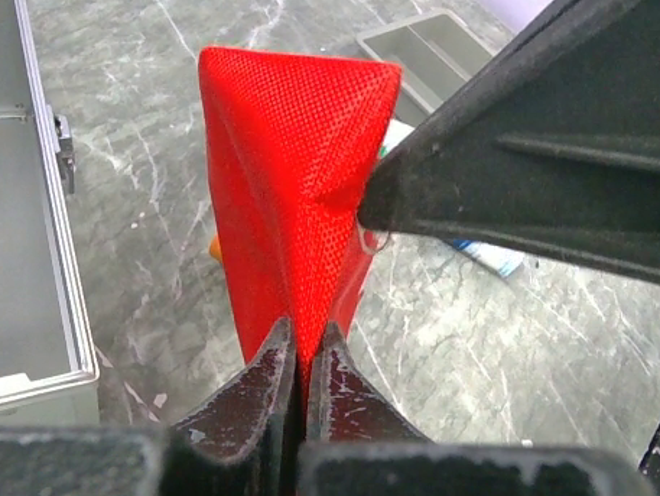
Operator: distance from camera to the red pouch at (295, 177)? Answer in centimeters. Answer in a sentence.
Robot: From the viewpoint of this photo, the red pouch at (295, 177) is 11.9 centimeters away.
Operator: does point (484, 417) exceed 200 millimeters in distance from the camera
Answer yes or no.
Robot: Yes
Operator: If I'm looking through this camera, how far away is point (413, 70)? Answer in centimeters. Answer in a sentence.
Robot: The range from the camera to point (413, 70) is 57.2 centimeters.
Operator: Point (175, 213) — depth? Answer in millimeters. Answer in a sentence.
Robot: The camera is separated from point (175, 213) by 396 millimeters.
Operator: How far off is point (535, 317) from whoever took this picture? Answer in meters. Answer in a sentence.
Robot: Along the camera's viewing axis, point (535, 317) is 0.445 meters out.
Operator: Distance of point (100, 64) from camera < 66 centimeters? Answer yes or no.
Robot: Yes
